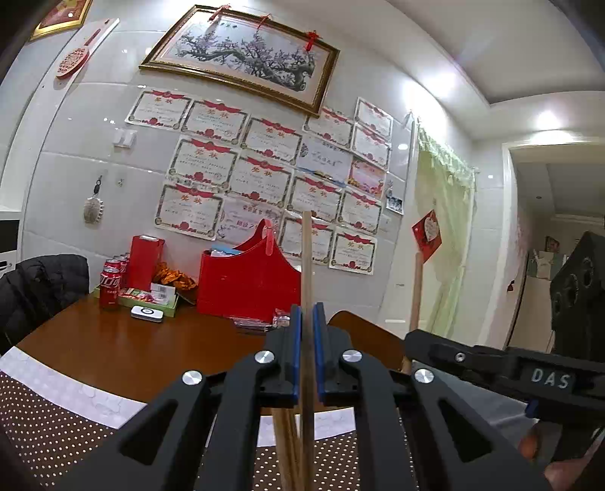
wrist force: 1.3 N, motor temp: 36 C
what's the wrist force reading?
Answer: The wrist force reads 1.3 N.
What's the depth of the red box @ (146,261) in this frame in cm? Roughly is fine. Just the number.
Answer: 68
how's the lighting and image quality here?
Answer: The room is brightly lit by ceiling lights and the picture is mostly clear, with some glare near the lights.
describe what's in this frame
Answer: A black gripper is in front of a round wooden table with a red bag, a can and other items on it, in a room with rows of certificates and a framed tree picture on the wall.
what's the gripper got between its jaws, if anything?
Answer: a thin wooden stick
